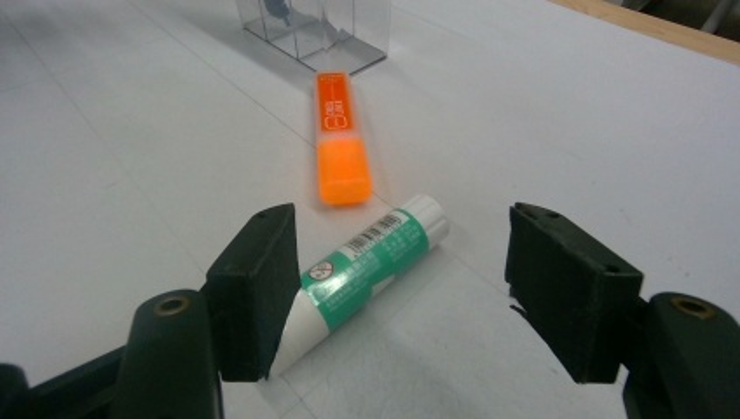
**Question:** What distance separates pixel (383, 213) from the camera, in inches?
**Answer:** 7.8

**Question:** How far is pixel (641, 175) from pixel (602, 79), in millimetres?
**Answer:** 101

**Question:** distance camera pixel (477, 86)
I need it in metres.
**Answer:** 0.273

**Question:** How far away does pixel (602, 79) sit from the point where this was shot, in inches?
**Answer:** 11.0

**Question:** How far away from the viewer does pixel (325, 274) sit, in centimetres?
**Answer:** 14.7

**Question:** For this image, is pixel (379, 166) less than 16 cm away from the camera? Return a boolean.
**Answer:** false

